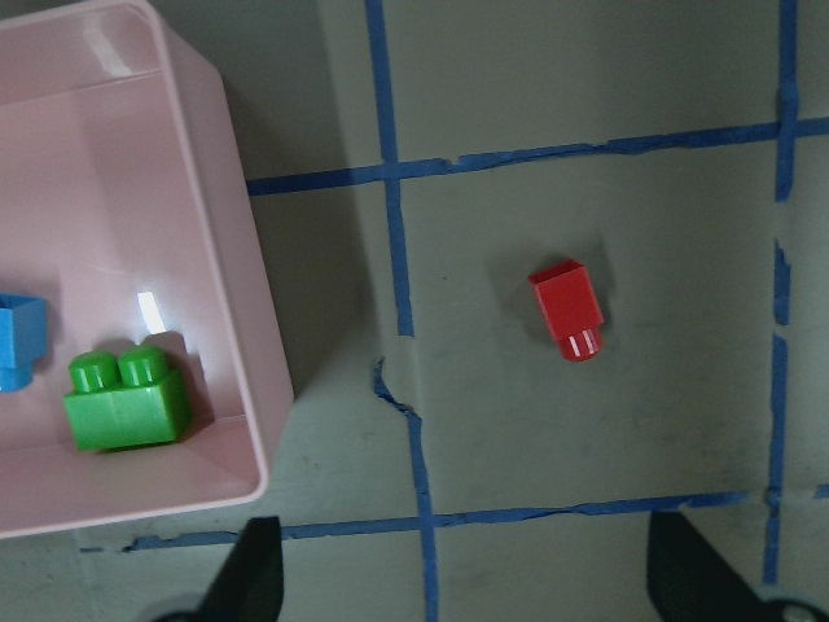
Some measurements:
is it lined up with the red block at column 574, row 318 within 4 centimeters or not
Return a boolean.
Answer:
False
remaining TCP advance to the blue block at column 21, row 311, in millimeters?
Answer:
Looks like 210 millimeters.
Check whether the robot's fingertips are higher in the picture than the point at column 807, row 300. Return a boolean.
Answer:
False.
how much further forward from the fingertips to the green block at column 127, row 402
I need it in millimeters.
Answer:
207 millimeters along the approach axis.
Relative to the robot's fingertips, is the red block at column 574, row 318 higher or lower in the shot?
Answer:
The red block at column 574, row 318 is higher in the shot.
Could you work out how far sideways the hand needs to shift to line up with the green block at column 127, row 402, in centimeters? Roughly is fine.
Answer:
19 centimeters to the left, approximately.
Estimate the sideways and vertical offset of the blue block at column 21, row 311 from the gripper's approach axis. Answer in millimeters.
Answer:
Go 255 millimeters to the left and 39 millimeters up.
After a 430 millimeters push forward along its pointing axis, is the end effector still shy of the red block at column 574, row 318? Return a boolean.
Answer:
False
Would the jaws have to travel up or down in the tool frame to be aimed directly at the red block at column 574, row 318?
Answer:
For pointing at the red block at column 574, row 318, the required vertical shift in the gripper's own frame is up.
